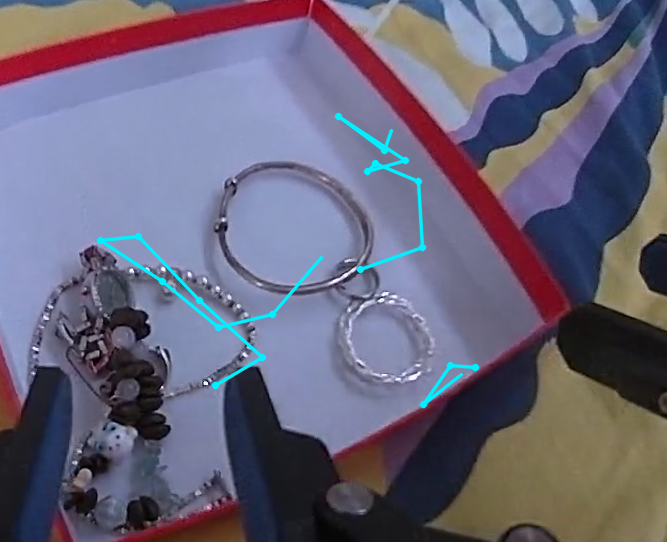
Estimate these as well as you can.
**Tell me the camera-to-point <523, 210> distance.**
30.5cm

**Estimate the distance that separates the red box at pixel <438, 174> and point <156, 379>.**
15.3cm

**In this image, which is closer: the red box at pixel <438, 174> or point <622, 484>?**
point <622, 484>

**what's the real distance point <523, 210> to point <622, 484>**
14.1cm

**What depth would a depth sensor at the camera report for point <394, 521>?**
8.1cm

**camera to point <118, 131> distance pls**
26.7cm

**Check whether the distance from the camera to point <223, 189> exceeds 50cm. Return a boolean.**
false

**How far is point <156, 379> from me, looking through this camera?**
20.9cm

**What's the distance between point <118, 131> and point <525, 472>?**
23.2cm

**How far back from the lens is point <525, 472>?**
22.9cm

